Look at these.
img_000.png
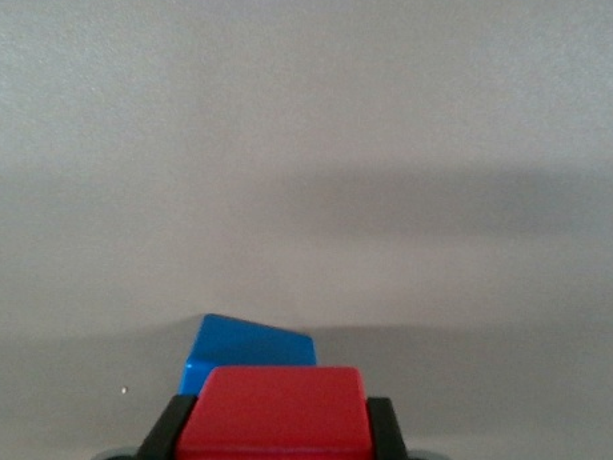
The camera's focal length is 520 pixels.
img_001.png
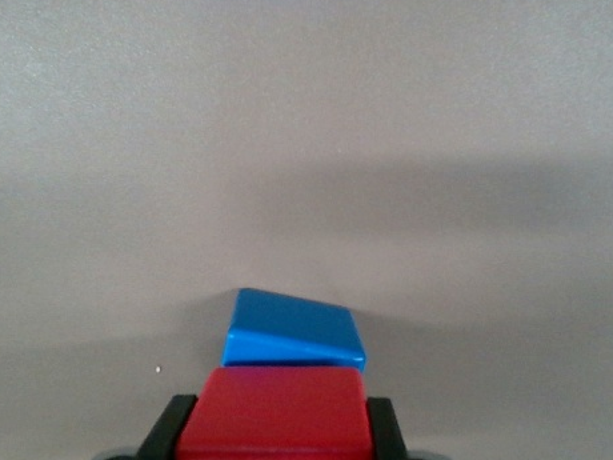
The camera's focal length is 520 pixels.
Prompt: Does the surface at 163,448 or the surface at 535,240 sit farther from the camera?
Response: I'd go with the surface at 535,240.

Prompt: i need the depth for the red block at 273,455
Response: About 0.124m from the camera.

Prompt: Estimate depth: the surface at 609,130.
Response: Approximately 0.211m.

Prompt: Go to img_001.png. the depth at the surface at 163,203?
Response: Somewhere near 0.211m.

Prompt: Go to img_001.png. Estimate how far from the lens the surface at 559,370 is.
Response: Somewhere near 0.231m.

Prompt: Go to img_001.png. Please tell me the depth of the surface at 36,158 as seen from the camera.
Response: It's about 0.206m away.

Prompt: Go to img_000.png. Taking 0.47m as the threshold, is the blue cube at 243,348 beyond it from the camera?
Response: no

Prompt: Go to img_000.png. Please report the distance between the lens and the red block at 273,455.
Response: The camera is 0.125m from the red block at 273,455.

